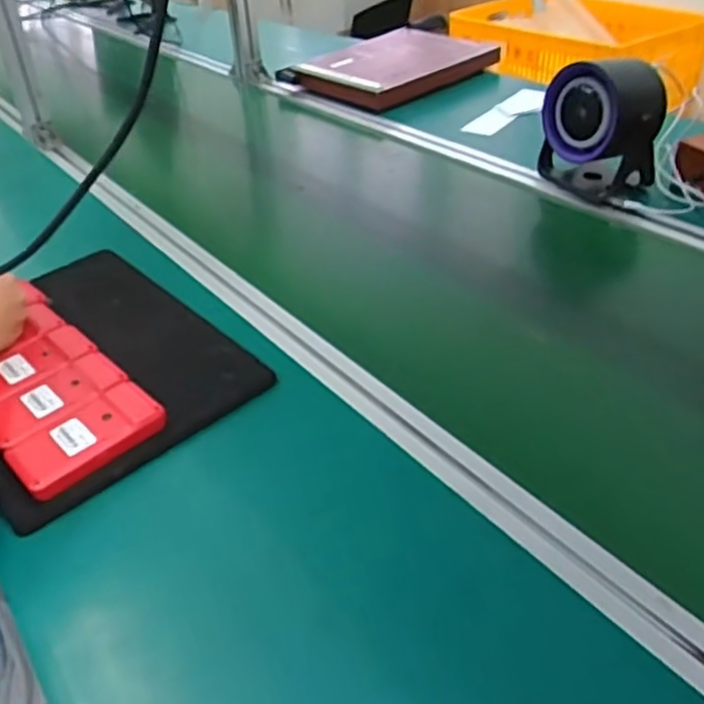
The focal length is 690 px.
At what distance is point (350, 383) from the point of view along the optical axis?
0.65 metres

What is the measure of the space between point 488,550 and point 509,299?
0.73 metres

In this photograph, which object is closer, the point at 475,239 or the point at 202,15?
the point at 475,239

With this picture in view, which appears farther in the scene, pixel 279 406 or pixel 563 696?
pixel 279 406

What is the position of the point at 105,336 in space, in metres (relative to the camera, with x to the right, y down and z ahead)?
(-0.251, -0.016, 0.692)

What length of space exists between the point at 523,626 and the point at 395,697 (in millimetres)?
91

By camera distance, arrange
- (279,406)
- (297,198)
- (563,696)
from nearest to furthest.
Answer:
(563,696) < (279,406) < (297,198)

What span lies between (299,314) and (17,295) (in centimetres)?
113.9

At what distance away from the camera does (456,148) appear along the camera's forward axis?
3.698 feet

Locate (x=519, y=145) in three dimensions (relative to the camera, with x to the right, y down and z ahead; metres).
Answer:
(0.261, -0.324, 1.084)

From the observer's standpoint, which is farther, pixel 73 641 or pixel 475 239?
pixel 475 239

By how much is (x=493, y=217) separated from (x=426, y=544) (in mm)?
741

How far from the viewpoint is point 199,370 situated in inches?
25.84

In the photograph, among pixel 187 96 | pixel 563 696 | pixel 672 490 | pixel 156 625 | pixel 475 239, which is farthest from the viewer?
pixel 187 96

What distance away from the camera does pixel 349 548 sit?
1.720 feet

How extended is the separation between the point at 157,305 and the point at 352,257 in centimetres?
83.8

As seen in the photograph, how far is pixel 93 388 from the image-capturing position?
613mm

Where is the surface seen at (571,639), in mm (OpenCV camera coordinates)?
(133, 175, 452)

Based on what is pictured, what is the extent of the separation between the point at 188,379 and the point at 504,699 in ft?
1.21

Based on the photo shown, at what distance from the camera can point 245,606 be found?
1.618 feet

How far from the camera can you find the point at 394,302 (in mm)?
1483

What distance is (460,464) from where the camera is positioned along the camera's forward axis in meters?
0.57

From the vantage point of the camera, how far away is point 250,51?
145.1 centimetres
